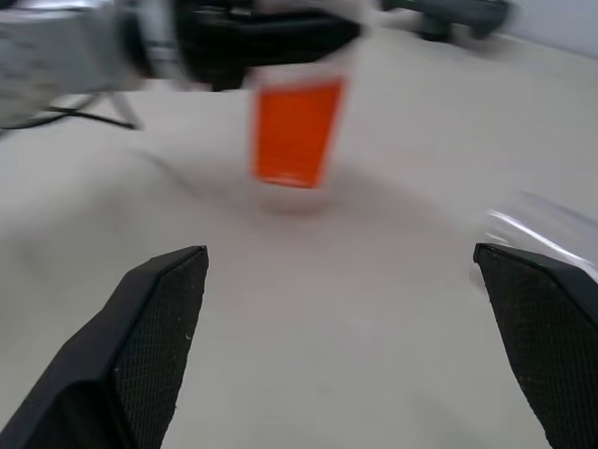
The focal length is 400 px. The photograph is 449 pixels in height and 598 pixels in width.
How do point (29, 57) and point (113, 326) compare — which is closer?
point (113, 326)

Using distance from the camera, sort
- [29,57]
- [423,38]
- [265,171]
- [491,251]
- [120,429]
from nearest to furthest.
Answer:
1. [120,429]
2. [491,251]
3. [29,57]
4. [265,171]
5. [423,38]

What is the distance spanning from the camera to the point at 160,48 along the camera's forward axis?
0.242 metres

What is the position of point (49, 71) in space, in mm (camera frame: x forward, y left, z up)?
(236, 150, 92)

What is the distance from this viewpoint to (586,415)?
0.063 meters

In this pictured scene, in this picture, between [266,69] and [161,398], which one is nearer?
[161,398]

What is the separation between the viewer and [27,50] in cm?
22.7

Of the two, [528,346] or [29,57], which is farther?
[29,57]

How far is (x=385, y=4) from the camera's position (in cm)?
63.2

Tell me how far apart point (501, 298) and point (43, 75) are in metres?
0.269

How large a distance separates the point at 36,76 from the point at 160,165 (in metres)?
0.134

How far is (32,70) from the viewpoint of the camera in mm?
231

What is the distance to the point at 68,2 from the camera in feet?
0.769

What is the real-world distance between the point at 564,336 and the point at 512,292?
1.8 centimetres

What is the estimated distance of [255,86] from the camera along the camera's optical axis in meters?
0.255

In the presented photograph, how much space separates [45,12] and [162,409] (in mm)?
251

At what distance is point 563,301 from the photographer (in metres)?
0.069

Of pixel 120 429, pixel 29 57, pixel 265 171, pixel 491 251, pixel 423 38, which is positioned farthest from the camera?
pixel 423 38

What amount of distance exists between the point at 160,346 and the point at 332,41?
0.686 feet

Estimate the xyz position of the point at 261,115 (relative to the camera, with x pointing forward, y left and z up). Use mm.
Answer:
(271, 25, 74)

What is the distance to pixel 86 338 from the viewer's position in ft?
0.206

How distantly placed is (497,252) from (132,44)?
249 millimetres

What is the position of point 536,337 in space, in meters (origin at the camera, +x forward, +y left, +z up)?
(0.076, -0.046, -0.022)
